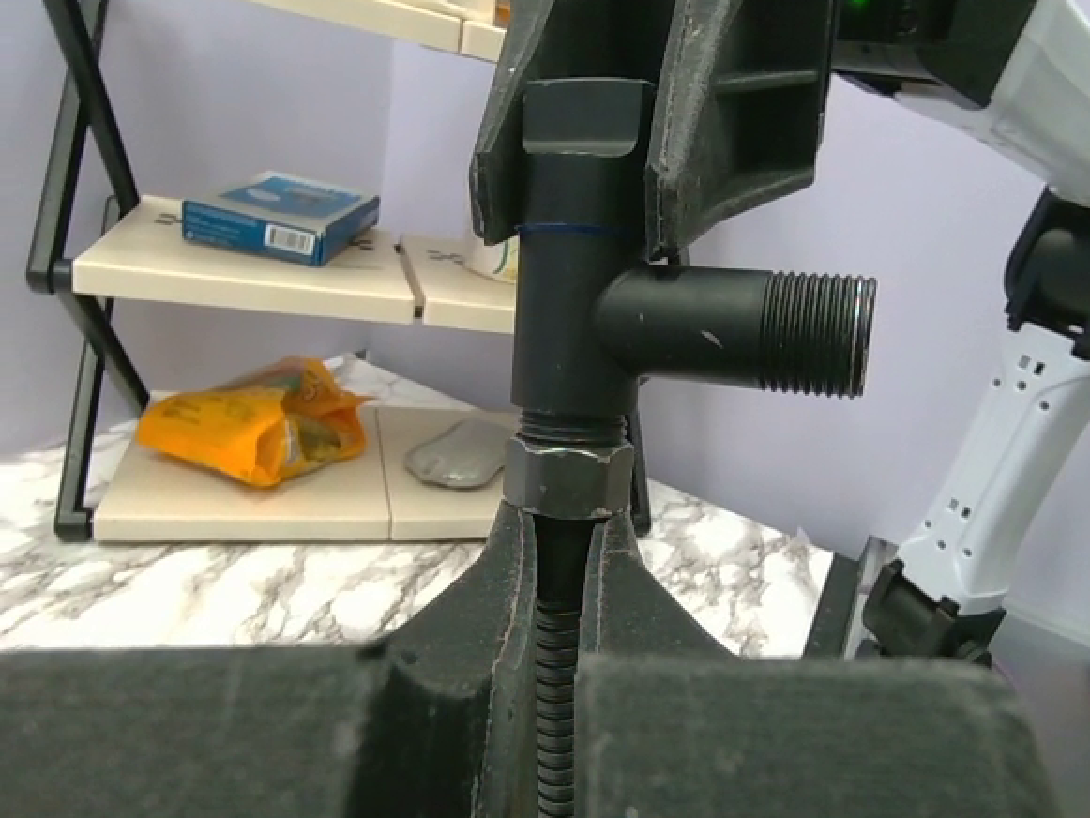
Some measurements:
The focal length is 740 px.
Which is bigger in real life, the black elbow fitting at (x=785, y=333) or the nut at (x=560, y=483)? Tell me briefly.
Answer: Going with the black elbow fitting.
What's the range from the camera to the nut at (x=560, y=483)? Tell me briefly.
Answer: Approximately 0.127 metres.
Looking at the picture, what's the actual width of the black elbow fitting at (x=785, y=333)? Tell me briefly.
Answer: The black elbow fitting at (x=785, y=333): about 0.018 metres.
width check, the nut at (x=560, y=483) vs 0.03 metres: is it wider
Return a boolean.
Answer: False
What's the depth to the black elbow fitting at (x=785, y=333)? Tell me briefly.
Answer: 0.113 metres, roughly.
